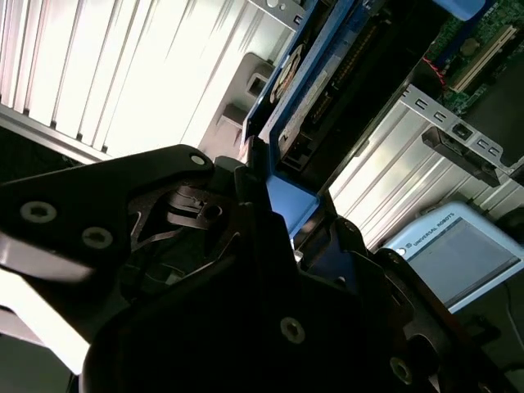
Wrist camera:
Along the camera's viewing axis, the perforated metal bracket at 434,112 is 28.3cm out.
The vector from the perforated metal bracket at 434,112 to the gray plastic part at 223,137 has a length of 28.8cm.
